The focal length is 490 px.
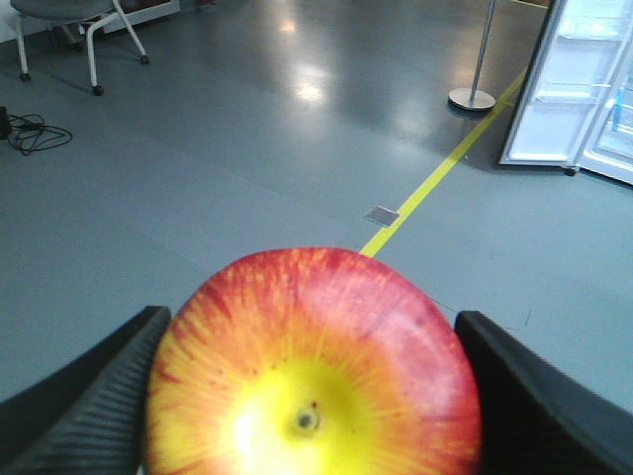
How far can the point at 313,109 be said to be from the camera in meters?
2.805

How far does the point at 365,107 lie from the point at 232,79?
865mm

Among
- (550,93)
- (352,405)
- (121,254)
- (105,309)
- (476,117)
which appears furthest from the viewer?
(476,117)

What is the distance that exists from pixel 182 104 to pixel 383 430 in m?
2.881

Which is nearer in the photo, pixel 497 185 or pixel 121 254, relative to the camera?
pixel 121 254

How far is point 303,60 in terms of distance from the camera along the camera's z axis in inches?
132.72

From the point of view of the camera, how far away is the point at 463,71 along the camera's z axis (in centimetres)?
335.5

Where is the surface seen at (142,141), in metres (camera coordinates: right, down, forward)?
(-0.859, -0.403, 2.446)

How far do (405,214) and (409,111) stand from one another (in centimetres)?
99.8

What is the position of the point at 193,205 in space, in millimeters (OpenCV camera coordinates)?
(-512, -69, 2056)

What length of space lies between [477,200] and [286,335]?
2.197m

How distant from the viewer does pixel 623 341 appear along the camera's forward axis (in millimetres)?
1597

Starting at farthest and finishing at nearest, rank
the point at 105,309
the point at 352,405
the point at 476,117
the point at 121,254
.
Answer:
the point at 476,117
the point at 121,254
the point at 105,309
the point at 352,405

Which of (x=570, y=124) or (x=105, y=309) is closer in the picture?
(x=105, y=309)

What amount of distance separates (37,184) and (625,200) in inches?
102.57

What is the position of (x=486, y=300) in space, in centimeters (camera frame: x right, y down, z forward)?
(59.5, 27.4, 170.5)

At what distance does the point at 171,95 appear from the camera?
2859mm

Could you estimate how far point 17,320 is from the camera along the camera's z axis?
1.557 m

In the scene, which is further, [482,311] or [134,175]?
[134,175]

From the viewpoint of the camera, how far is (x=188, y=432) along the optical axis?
0.088 m

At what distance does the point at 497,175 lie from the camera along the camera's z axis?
7.677ft

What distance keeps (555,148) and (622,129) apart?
0.989ft

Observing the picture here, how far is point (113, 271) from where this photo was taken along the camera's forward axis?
1.737 meters
